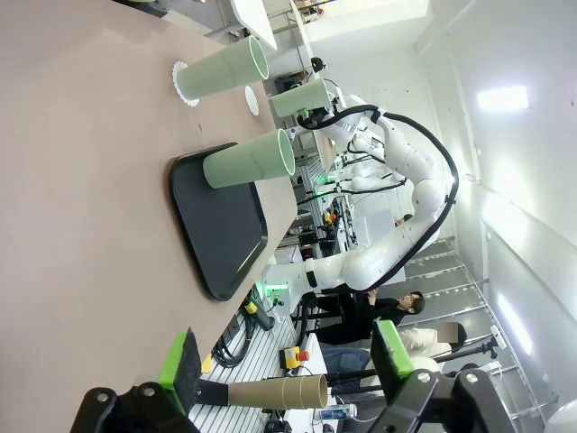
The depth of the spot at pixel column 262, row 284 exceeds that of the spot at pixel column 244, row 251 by 39.4 cm.
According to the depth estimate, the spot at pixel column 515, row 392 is 240.9 cm from the camera.
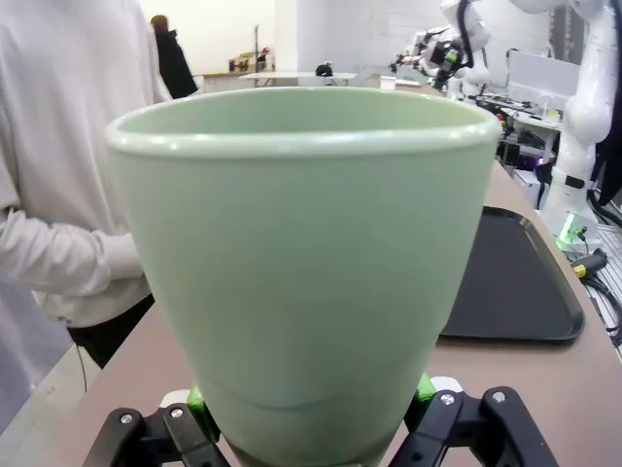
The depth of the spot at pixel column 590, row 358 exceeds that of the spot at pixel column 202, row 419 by 20.5 cm.
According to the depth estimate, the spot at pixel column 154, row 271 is 6.4 cm from the camera.
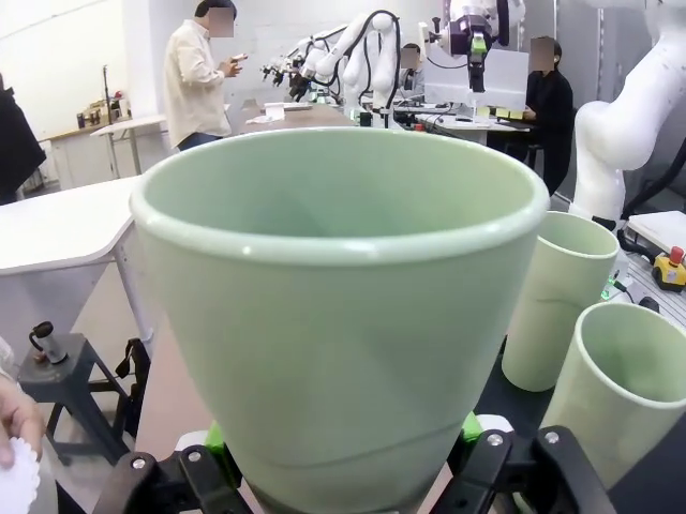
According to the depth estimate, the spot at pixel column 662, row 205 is 205.6 cm from the camera.
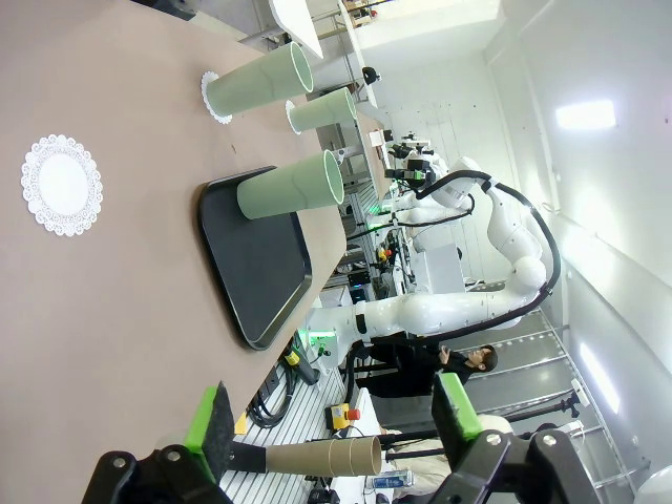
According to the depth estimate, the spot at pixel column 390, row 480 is 112.6 cm from the camera.
